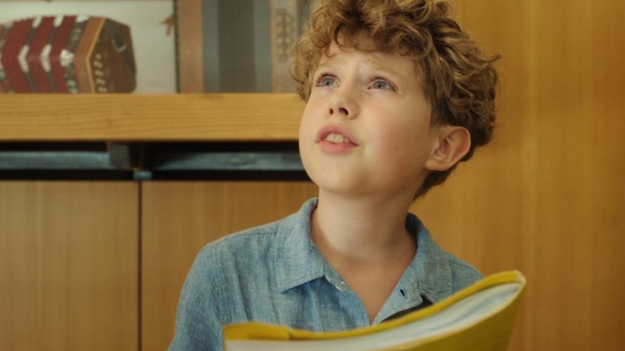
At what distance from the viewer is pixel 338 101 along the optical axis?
0.79m

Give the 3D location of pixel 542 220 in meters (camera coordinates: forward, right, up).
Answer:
(1.27, 0.43, -0.09)

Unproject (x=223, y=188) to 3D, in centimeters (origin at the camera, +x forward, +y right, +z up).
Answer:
(136, -18, -3)

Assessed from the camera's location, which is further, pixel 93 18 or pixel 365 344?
pixel 93 18

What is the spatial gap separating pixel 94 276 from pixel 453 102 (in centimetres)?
85

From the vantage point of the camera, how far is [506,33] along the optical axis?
127 cm

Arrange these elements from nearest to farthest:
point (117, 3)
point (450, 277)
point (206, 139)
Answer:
point (450, 277), point (206, 139), point (117, 3)

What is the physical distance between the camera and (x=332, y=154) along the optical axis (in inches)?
31.0

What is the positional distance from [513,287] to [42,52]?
1.11 metres

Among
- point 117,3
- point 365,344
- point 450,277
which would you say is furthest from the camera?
point 117,3

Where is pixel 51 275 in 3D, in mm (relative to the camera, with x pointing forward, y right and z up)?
(1367, -538, -207)

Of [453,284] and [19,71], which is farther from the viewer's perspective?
[19,71]

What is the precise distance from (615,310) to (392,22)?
0.78m

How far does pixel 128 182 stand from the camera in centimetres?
137

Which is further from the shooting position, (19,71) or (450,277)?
(19,71)

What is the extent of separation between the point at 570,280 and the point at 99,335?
94 cm

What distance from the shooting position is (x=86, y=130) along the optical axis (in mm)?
1166

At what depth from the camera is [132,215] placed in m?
1.37

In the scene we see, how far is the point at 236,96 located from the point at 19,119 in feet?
1.25

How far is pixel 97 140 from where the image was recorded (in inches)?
46.3

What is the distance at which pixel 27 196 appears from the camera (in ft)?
4.51

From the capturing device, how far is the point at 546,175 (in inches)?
50.2

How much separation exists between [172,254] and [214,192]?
154 mm
